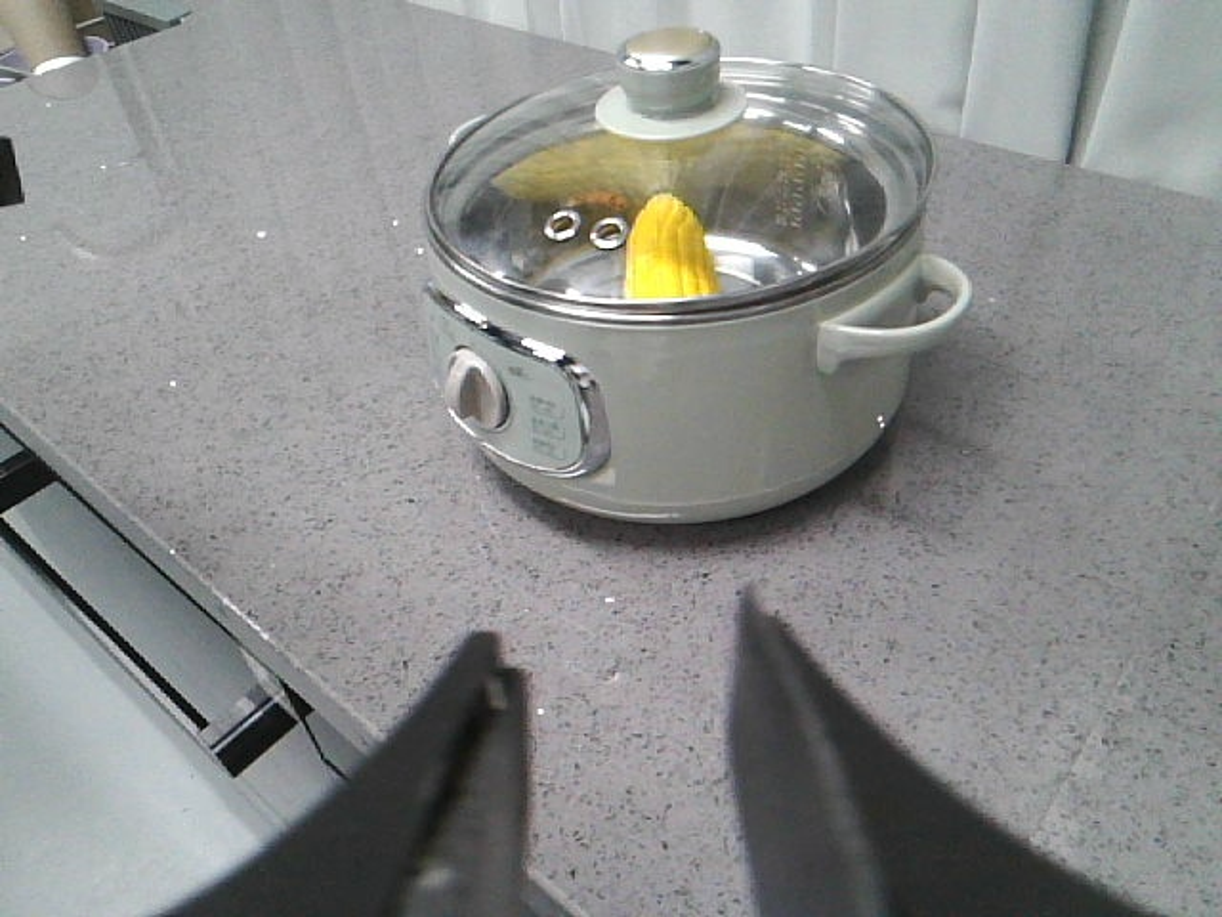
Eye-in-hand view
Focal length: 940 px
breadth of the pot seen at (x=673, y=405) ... 0.23 meters
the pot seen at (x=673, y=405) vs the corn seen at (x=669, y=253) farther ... the corn
